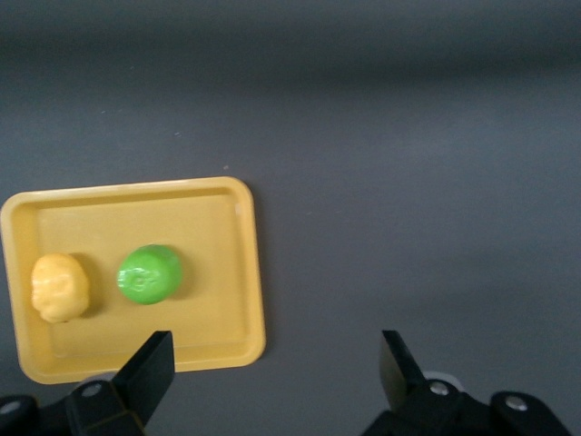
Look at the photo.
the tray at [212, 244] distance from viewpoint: 19.7 inches
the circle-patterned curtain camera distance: no circle-patterned curtain in view
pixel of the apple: [150, 272]
